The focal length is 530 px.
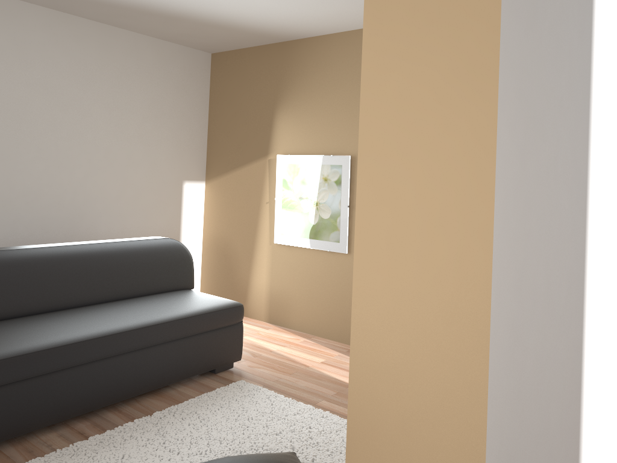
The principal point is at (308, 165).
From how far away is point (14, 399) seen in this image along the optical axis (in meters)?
2.54

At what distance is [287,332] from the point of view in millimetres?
4651

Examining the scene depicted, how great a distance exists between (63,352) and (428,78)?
8.39ft

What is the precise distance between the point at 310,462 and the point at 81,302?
1.78 metres

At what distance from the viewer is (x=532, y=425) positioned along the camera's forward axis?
1006 millimetres

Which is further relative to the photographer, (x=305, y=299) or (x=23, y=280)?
(x=305, y=299)

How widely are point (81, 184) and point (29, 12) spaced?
4.63ft

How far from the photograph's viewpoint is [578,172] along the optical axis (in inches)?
50.2

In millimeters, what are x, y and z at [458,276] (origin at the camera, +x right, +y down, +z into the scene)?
(239, 176, 844)

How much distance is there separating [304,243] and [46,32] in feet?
8.97

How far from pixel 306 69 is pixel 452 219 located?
405 cm

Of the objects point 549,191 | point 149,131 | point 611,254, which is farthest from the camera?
point 149,131

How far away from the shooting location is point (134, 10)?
13.8 ft

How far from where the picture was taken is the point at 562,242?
116 cm

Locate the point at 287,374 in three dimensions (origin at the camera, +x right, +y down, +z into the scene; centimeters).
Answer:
(-15, 144, 366)

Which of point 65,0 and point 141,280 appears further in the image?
point 65,0

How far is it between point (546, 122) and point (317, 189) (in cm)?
359

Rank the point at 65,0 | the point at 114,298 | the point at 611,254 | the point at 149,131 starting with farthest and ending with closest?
the point at 149,131 → the point at 65,0 → the point at 114,298 → the point at 611,254

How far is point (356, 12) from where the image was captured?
4.02 meters

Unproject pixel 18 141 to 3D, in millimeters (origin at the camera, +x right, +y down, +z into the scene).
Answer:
(-2227, -188, 4080)

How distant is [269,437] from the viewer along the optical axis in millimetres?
2686

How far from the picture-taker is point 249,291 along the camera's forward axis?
509 cm

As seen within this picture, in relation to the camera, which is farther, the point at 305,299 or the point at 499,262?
the point at 305,299
